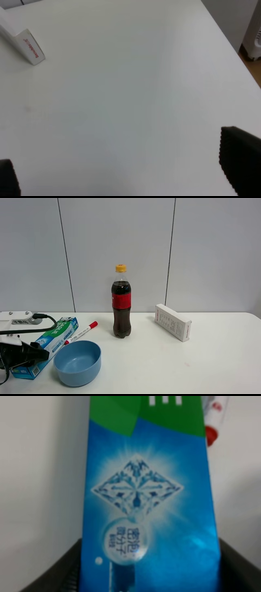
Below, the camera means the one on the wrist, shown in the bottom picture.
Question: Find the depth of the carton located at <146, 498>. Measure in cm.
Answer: about 10.0 cm

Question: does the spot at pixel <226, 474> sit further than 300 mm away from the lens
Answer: no

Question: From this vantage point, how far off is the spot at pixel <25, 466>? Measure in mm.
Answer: about 141 mm

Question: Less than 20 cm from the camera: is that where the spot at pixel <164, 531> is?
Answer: yes

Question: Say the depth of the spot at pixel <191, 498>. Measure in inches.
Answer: about 3.9 in

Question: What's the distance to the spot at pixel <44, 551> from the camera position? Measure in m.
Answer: about 0.124 m

